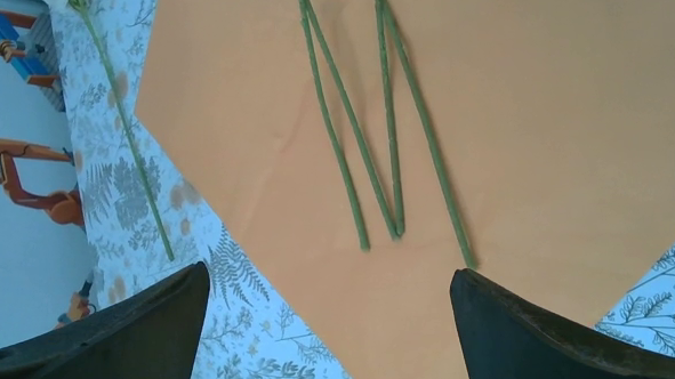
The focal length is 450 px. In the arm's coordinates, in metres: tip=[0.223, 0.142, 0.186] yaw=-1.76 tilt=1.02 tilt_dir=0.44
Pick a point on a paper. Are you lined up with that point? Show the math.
Paper: pixel (553, 56)
Going straight down, the gripper lands at: (526, 229)
Error right in the picture ≈ 0.011 m
Error up in the picture ≈ 0.100 m
Picture right, in the arm's axes = (cos(yaw), sin(yaw)) = (cos(-1.76), sin(-1.76)) = (-0.188, -0.982)
Picture up, in the arm's axes = (-sin(yaw), cos(yaw)) = (0.982, -0.188)
Move = error right × picture right + error up × picture up = 0.011 × (-0.188, -0.982) + 0.100 × (0.982, -0.188) = (0.096, -0.030) m
New position = tip + move = (0.223, 0.142) + (0.096, -0.030) = (0.319, 0.112) m
Length of the move = √(0.096² + (-0.030)²) = 0.101 m
Lined up (within 0.02 m)? 0.101 ≥ 0.02, so no
